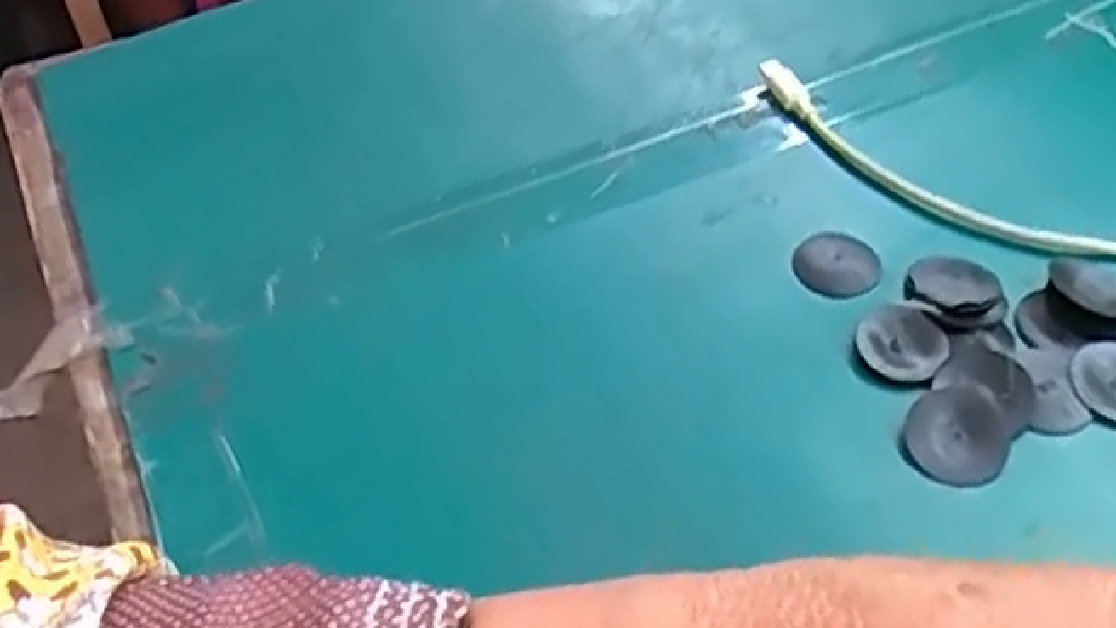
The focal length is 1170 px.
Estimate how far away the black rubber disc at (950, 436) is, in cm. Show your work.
Edges: (900, 436), (1012, 436)
Real size ≈ 3.2 cm
Size in the image = 1012 - 900 = 112 px
Distance = focal length * real size / size in the image = 1170 * 3.2 / 112 = 33.4 cm
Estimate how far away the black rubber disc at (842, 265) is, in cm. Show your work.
Edges: (790, 263), (881, 263)
Real size ≈ 3.0 cm
Size in the image = 881 - 790 = 91 px
Distance = focal length * real size / size in the image = 1170 * 3.0 / 91 = 38.6 cm
